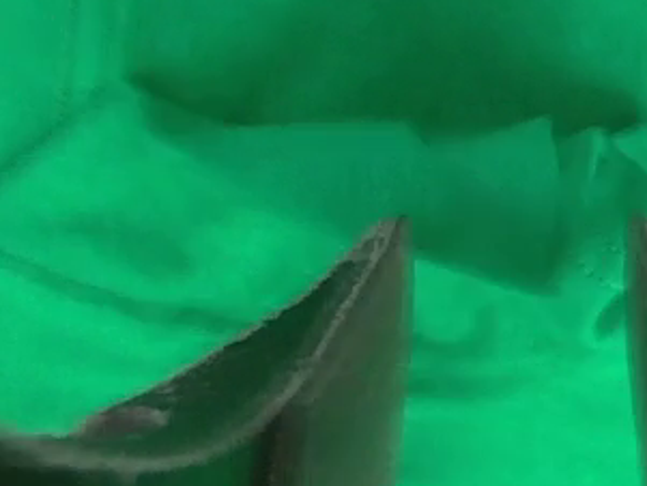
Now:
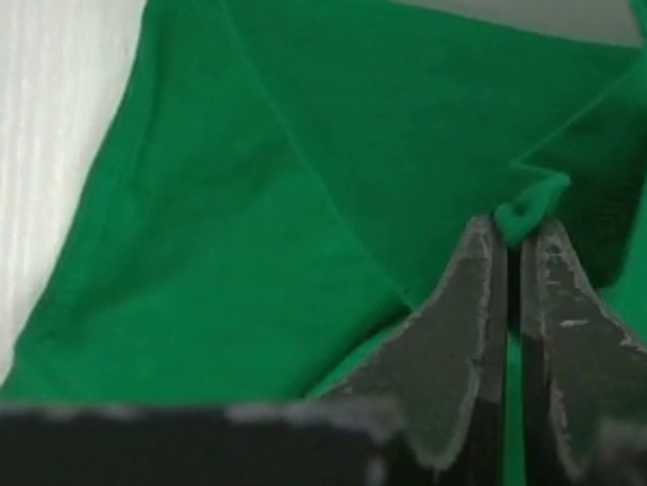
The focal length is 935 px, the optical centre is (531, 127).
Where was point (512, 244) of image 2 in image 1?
on the gripper
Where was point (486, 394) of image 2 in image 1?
on the gripper
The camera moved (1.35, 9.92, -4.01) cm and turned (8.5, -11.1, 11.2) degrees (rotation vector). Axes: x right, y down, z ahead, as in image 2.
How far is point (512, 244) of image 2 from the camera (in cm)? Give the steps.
Same point in image 1: it moves with the camera, so can't triangulate
Depth by eye ≈ 13.3 cm
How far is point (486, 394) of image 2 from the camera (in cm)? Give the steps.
Same point in image 1: it moves with the camera, so can't triangulate
Depth by eye ≈ 8.2 cm
